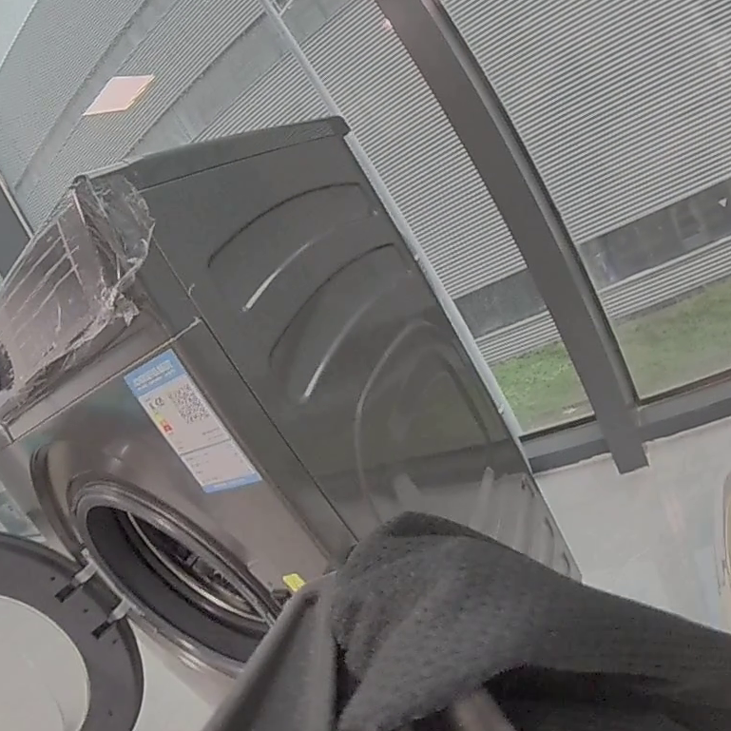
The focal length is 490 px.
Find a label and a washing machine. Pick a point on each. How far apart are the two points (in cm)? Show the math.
Label: at (158, 383), depth ≈ 33.1 cm
Washing machine: at (215, 373), depth ≈ 32.1 cm
Offset across the image ≈ 4.5 cm
Depth offset = 33.1 - 32.1 = 1.0 cm
Distance = sqrt(offset across the image^2 + depth offset^2) = sqrt(4.5^2 + 1.0^2) = 4.6 cm
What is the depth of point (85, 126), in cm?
125.9
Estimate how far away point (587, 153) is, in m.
0.822
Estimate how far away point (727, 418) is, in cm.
83.7
